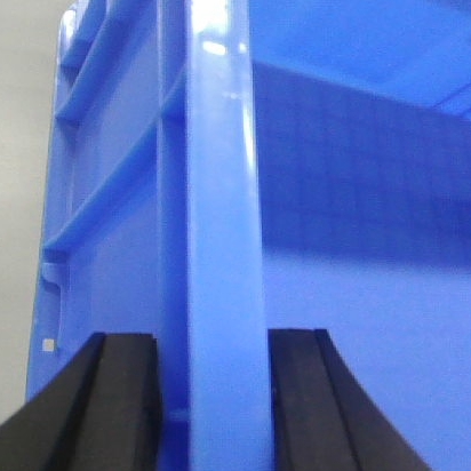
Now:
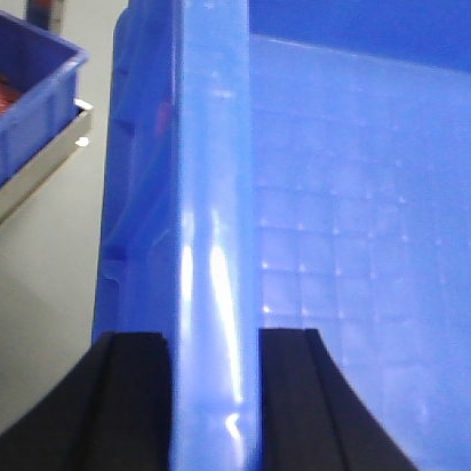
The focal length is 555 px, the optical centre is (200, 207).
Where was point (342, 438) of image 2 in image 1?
on the gripper
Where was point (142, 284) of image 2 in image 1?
[83, 296]
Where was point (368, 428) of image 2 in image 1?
on the gripper
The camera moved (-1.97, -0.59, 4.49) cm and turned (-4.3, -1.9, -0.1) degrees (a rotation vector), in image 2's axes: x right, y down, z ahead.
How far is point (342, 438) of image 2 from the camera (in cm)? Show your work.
Same point in image 1: it moves with the camera, so can't triangulate
Depth ≈ 7.8 cm
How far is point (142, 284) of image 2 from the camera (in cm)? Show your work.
Same point in image 1: (83, 296)
Lens distortion: small
Corrected for the turn = (83, 296) rotated by (4.3, 1.9, 0.1) degrees = (103, 253)
Disparity in x = 103 - 142 = -39 px
Pixels from centre = 103 - 200 = -97 px
Depth = (focal length × move right - pixels from centre × move ahead) / disparity = (555 × (-1.97) - (-97) × 4.49) / (-39) = (-1093.35 - (-435.53)) / (-39) = -657.82 / (-39) = 16.9 cm
